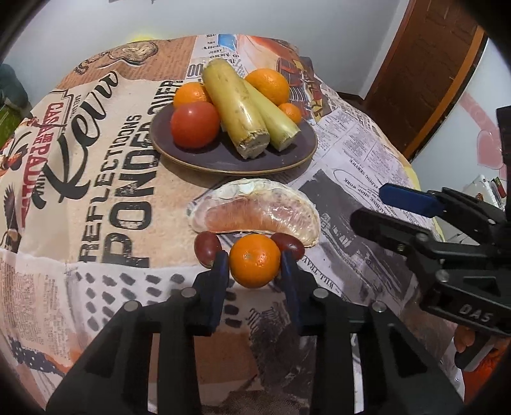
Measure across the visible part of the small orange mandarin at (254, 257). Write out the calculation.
Physical size ~ 3.5 cm
Opposite edges: (254, 234), (254, 288)
Size in the image = 288 - 234 = 54 px
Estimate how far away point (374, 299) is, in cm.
14.1
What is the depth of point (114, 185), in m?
0.151
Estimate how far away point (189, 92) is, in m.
0.187
